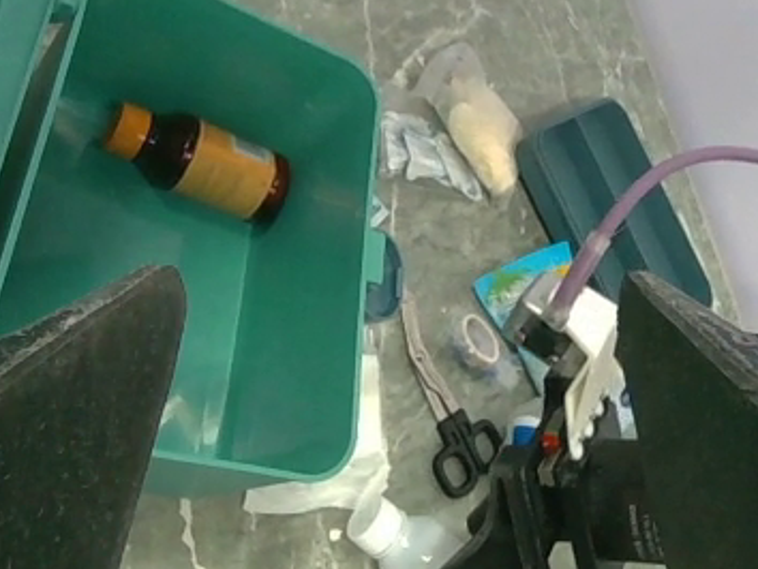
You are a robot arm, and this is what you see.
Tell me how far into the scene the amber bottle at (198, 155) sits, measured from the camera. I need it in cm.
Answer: 45.6
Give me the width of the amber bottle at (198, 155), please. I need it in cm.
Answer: 4.3
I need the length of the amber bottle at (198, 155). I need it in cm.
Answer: 10.1
